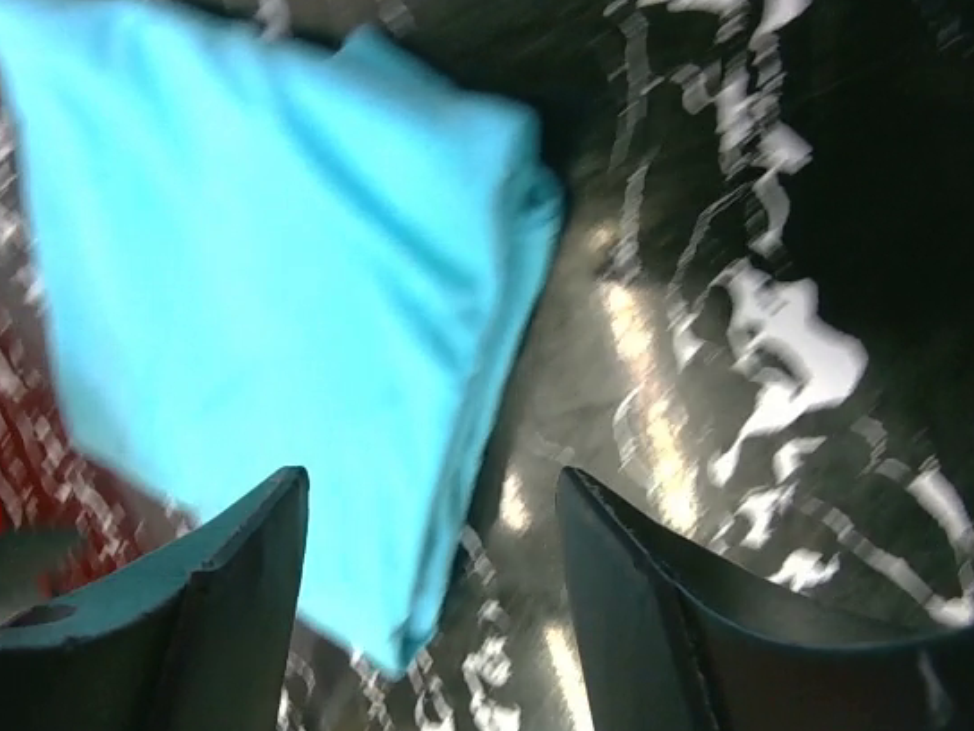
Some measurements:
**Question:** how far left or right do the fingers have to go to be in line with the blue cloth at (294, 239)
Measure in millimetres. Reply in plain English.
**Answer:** The left-right offset of the blue cloth at (294, 239) with respect to the end effector is 41 millimeters left.

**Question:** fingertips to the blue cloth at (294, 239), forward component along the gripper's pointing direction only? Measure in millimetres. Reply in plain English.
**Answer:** Only counting the approach direction, the blue cloth at (294, 239) is forward of the fingertip plane by 88 millimeters.

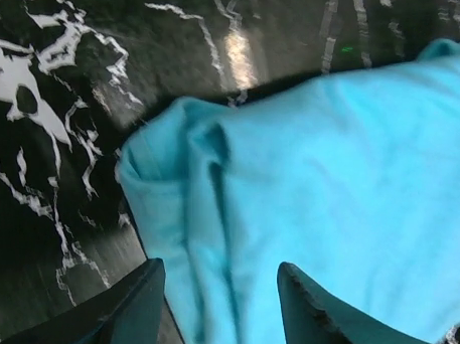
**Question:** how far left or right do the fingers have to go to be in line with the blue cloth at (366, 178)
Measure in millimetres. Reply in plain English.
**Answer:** The left-right offset of the blue cloth at (366, 178) with respect to the end effector is 68 millimeters right.

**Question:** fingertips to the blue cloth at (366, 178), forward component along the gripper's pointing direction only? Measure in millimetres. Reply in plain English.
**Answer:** Only counting the approach direction, the blue cloth at (366, 178) is forward of the fingertip plane by 52 millimeters.

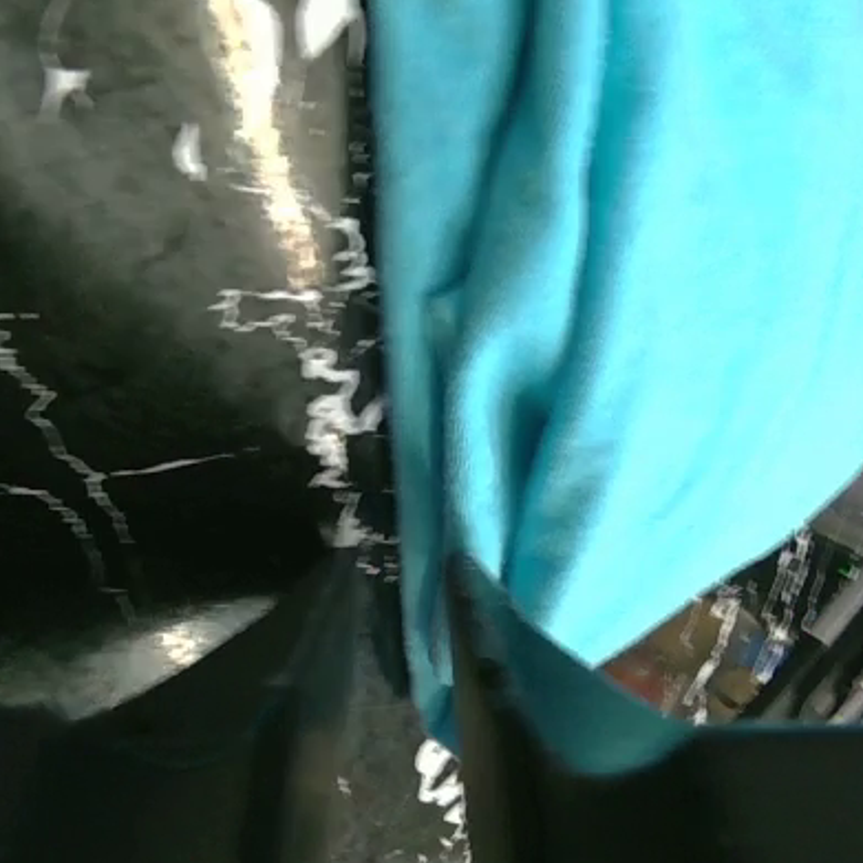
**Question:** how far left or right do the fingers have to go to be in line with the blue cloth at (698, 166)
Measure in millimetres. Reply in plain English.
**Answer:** The left-right offset of the blue cloth at (698, 166) with respect to the end effector is 44 millimeters right.

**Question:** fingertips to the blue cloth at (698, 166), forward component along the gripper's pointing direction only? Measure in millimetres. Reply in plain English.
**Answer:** Only counting the approach direction, the blue cloth at (698, 166) is forward of the fingertip plane by 31 millimeters.

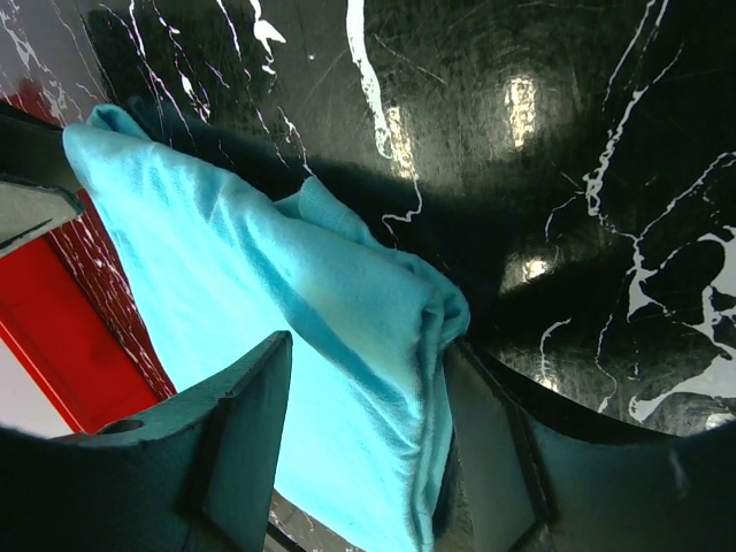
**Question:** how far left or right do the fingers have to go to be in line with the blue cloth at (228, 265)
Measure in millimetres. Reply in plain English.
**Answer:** The left-right offset of the blue cloth at (228, 265) with respect to the end effector is 55 millimeters left.

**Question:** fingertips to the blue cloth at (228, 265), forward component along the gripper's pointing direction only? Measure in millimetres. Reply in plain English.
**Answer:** Only counting the approach direction, the blue cloth at (228, 265) is forward of the fingertip plane by 37 millimeters.

